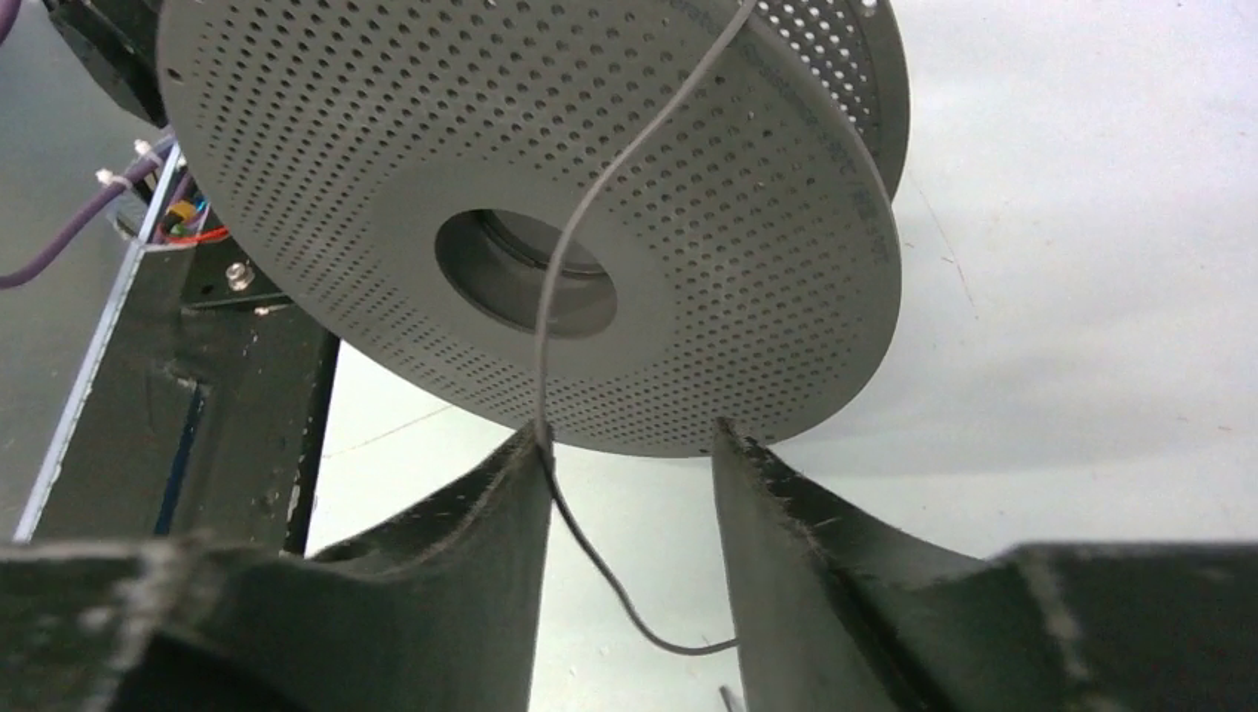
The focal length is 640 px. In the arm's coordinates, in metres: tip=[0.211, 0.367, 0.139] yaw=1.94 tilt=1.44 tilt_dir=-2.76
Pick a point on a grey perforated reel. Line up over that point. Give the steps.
Grey perforated reel: at (404, 126)
Spot straight below the gripper: (655, 566)
Gap right in the image: about -0.049 m
Gap up in the image: about 0.058 m
Image right, in the arm's axes = (cos(yaw), sin(yaw)) = (cos(1.94), sin(1.94)) = (-0.361, 0.933)
Image up, in the arm's axes = (-sin(yaw), cos(yaw)) = (-0.933, -0.361)
Move = gap right * image right + gap up * image up = -0.049 * (-0.361, 0.933) + 0.058 * (-0.933, -0.361) = (-0.036, -0.067) m
Target = tip + move = (0.211, 0.367) + (-0.036, -0.067) = (0.175, 0.300) m
Distance to move = sqrt((-0.036)^2 + (-0.067)^2) = 0.076 m
Already lined up (within 0.02 m)? 0.076 >= 0.02, so no
